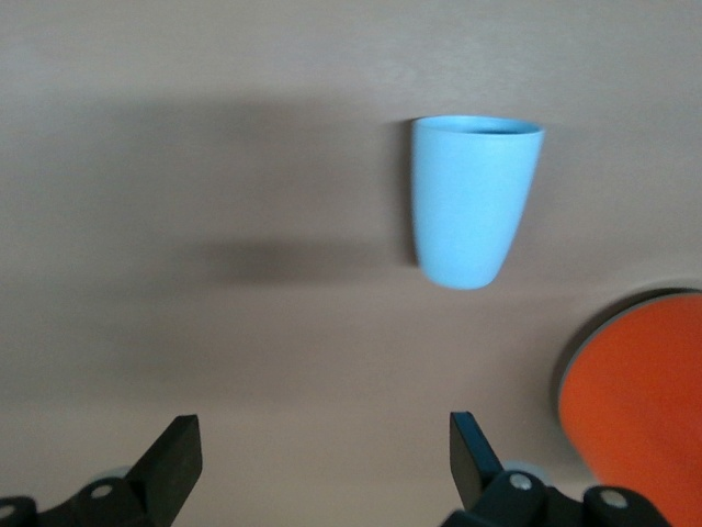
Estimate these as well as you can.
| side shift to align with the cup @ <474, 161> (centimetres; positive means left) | -8.0 |
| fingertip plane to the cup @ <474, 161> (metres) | 0.088 |
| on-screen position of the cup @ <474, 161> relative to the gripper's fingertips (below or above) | above |
